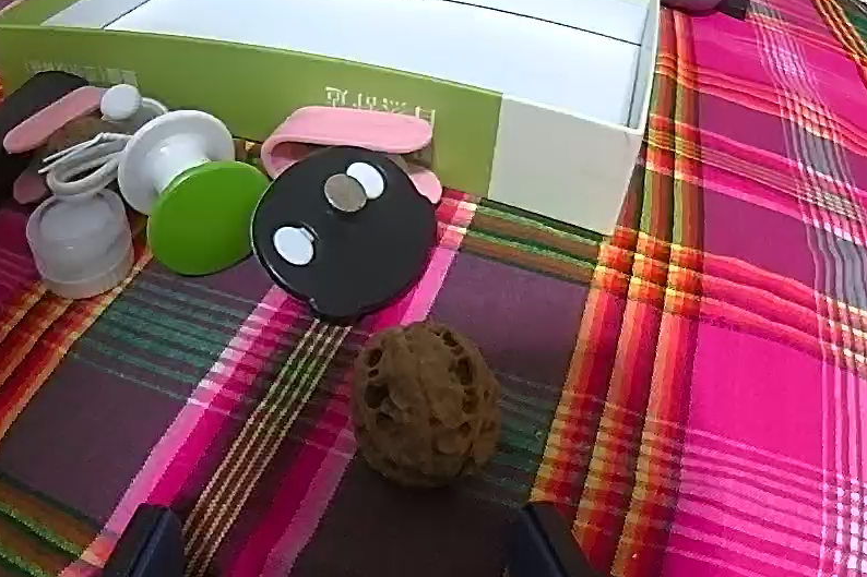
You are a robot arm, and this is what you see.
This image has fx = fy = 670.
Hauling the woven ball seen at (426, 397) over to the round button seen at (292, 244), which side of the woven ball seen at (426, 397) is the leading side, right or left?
left
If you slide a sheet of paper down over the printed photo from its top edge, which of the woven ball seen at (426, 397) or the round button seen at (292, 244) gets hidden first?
the round button
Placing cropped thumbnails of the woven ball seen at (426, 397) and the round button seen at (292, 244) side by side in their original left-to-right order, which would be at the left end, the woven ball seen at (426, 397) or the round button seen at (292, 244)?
the round button
